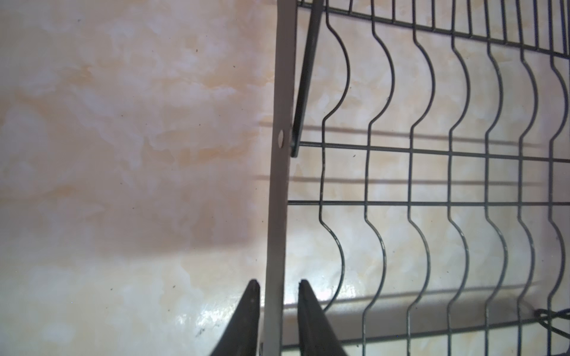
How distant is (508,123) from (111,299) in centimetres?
35.5

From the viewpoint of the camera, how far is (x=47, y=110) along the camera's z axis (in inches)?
5.13

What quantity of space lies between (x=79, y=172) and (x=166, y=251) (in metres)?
0.075

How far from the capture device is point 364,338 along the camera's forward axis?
16.2 centimetres

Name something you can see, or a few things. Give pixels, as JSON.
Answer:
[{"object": "side rail", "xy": [278, 184]}]

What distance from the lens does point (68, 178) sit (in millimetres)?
131

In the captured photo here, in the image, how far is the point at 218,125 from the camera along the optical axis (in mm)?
148

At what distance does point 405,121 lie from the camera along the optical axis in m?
0.168

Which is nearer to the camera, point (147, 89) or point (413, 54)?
point (147, 89)

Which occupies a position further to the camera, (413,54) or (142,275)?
(413,54)

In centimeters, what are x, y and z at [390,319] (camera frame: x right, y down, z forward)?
(9.6, 11.1, 16.7)

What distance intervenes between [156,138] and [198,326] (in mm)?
130

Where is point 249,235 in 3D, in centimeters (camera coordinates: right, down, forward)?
(-2.1, 4.1, 15.1)

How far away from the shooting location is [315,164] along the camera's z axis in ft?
0.519

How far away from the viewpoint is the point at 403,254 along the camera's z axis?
0.168 m

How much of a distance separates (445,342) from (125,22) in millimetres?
351

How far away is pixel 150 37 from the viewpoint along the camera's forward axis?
142mm
